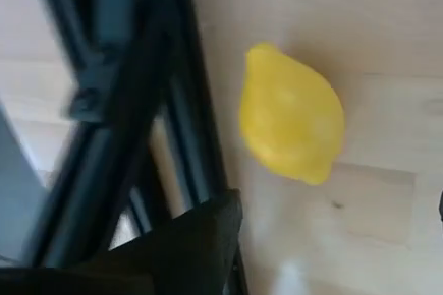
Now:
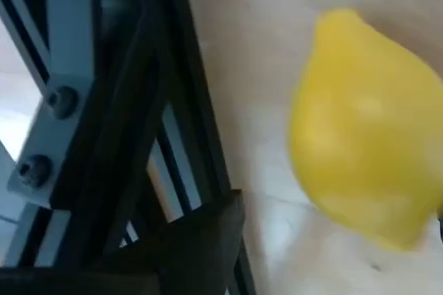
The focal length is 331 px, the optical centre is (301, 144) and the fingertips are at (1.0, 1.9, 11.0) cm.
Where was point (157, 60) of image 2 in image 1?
[169, 34]
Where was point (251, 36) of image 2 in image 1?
[238, 18]
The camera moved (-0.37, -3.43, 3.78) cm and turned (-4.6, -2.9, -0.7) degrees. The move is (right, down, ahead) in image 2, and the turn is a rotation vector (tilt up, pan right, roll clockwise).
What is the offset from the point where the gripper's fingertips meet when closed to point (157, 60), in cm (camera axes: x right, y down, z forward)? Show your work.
Same point in image 1: (169, 34)
Lens distortion: small
Without the rotation = (169, 34) rotated by (4.6, 2.9, 0.7) degrees = (186, 4)
Parallax in y = 4 - 60 = -56 px
Pixels from centre = 4 - 144 = -140 px
Depth = (focal length * move down - pixels from centre * move ahead) / parallax = (331 * (-3.43) - (-140) * 3.78) / (-56) = (-1135.33 - (-529.2)) / (-56) = -606.13 / (-56) = 10.8 cm
Right of the camera = (x - centre x) * depth / focal length = (157 - 301) * 10.8 / 331 = -4.7 cm
Down from the camera = (y - centre y) * depth / focal length = (60 - 144) * 10.8 / 331 = -2.7 cm
Offset = (right, down, depth) - fingertips = (-4.7, -2.7, 10.8) - (1.0, 1.9, 11.0) = (-5.7, -4.6, -0.2) cm
Between the fingers? no
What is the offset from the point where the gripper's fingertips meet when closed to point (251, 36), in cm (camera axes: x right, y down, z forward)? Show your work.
Same point in image 1: (238, 18)
Lens distortion: small
Without the rotation = (238, 18) rotated by (4.6, 2.9, 0.7) degrees = (255, -13)
Parallax in y = -13 - 36 = -49 px
Pixels from centre = -13 - 144 = -157 px
Depth = (focal length * move down - pixels from centre * move ahead) / parallax = (331 * (-3.43) - (-157) * 3.78) / (-49) = (-1135.33 - (-593.46)) / (-49) = -541.87 / (-49) = 11.1 cm
Right of the camera = (x - centre x) * depth / focal length = (251 - 301) * 11.1 / 331 = -1.7 cm
Down from the camera = (y - centre y) * depth / focal length = (36 - 144) * 11.1 / 331 = -3.6 cm
Offset = (right, down, depth) - fingertips = (-1.7, -3.6, 11.1) - (1.0, 1.9, 11.0) = (-2.7, -5.5, 0.1) cm
Between the fingers? no
